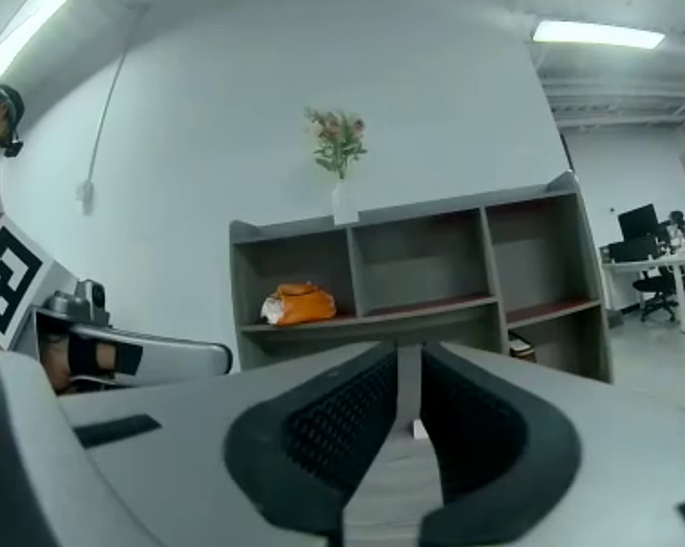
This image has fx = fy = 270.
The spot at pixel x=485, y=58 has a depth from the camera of 63.6 centimeters.
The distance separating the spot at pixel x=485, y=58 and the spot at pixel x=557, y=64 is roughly 222.2 centimeters.
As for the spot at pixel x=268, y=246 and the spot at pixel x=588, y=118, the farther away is the spot at pixel x=588, y=118.
